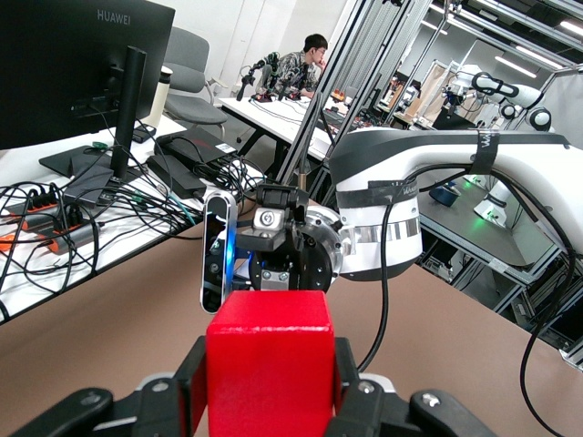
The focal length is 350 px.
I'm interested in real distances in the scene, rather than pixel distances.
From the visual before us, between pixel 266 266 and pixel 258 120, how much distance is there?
195.9 centimetres

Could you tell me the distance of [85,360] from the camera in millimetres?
525

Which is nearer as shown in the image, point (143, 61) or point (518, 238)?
point (143, 61)

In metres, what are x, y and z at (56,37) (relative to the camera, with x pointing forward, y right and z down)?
(0.679, -0.461, -0.359)

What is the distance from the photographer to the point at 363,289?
103.3 centimetres

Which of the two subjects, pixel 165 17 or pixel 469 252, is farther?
pixel 469 252

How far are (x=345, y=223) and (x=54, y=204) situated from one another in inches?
25.60

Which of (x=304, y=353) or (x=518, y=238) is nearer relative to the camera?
(x=304, y=353)

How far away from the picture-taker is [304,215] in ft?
1.176

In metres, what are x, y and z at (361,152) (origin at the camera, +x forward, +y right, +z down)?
(0.388, 0.073, -0.077)

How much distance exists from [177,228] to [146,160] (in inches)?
13.03

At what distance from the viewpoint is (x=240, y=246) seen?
29.9 centimetres

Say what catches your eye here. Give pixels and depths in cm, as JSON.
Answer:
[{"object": "red block", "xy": [270, 355], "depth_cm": 13.3}]

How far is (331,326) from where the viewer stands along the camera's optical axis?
13.7 centimetres

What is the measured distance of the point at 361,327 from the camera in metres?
0.878

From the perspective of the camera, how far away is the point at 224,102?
225.0 cm

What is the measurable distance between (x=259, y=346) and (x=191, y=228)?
0.821m

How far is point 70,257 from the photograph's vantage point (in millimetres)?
650
